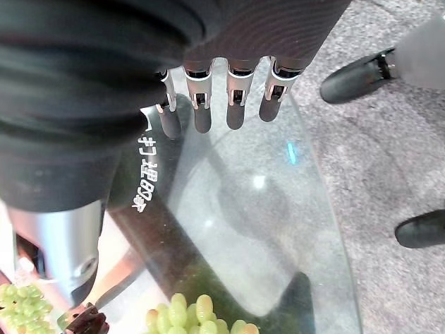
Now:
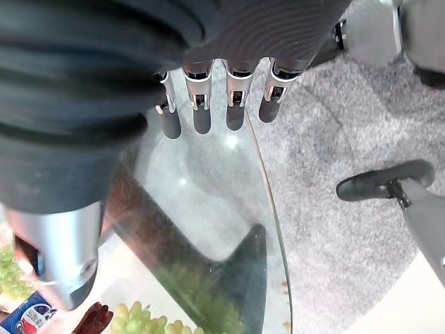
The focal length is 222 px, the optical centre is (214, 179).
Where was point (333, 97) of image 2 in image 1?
[380, 128]
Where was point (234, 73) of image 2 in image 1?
on the gripper
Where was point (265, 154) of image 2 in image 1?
[305, 191]
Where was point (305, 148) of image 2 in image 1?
[353, 184]
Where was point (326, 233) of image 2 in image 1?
[386, 288]
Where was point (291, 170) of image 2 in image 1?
[337, 209]
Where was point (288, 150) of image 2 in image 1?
[333, 186]
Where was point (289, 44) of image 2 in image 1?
on the gripper
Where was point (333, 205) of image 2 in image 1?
[392, 253]
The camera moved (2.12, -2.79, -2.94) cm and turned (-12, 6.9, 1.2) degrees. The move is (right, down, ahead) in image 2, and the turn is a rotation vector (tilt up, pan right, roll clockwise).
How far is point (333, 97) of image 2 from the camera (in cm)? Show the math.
Same point in image 1: (380, 128)
Lens distortion: small
Corrected for the turn = (380, 128) rotated by (12, -6.9, -1.2) degrees = (350, 79)
Disparity in y = 79 - 97 = -18 px
Pixels from centre = 79 - 179 = -100 px
Depth = (focal length · move down - pixels from centre · move ahead) / disparity = (222 · (-2.79) - (-100) · (-2.94)) / (-18) = (-619.38 - 294) / (-18) = -913.38 / (-18) = 50.7 cm
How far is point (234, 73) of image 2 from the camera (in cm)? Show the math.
Same point in image 1: it moves with the camera, so can't triangulate
Depth by eye ≈ 11.9 cm
